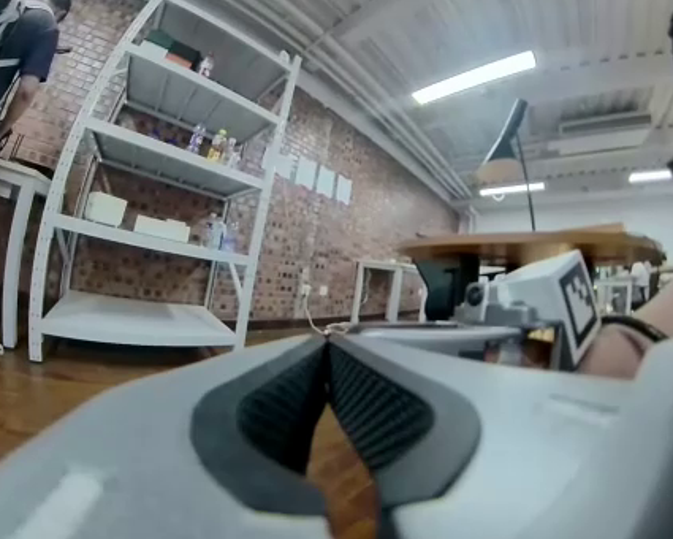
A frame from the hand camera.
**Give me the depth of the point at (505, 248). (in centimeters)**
Around 54.2 cm

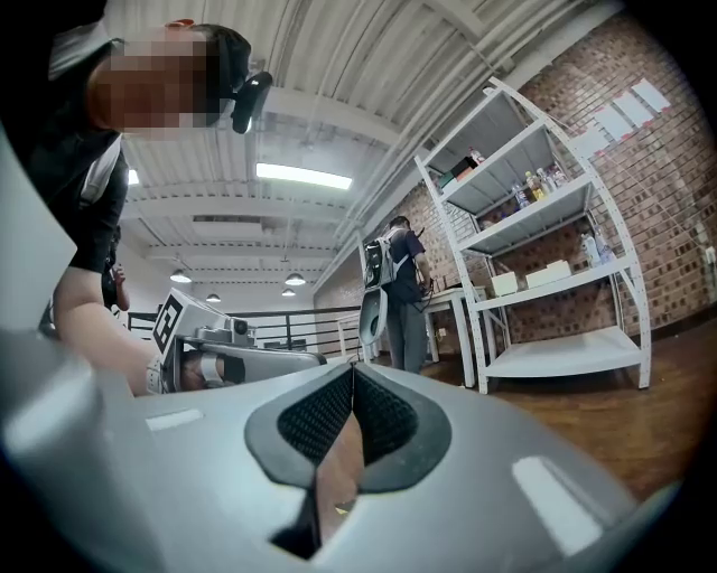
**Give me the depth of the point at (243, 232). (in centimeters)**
Around 275.5 cm

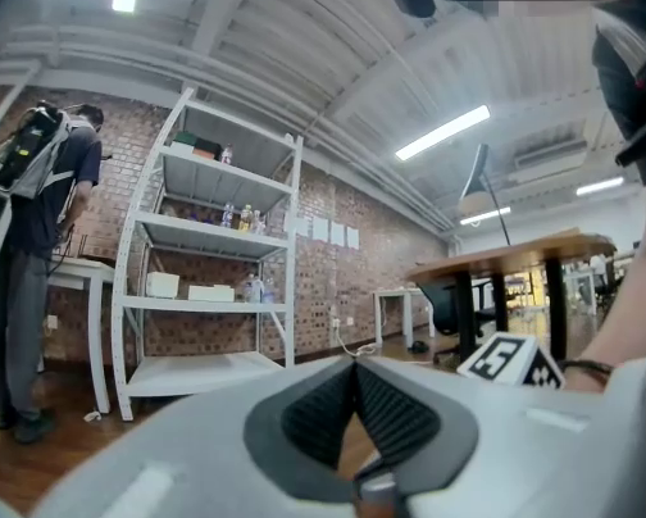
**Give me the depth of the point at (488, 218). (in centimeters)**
Around 383.5 cm

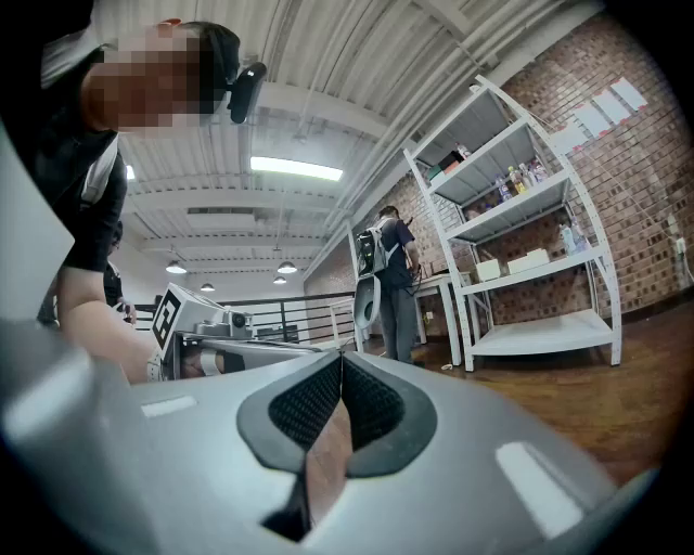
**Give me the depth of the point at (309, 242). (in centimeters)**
Around 439.4 cm

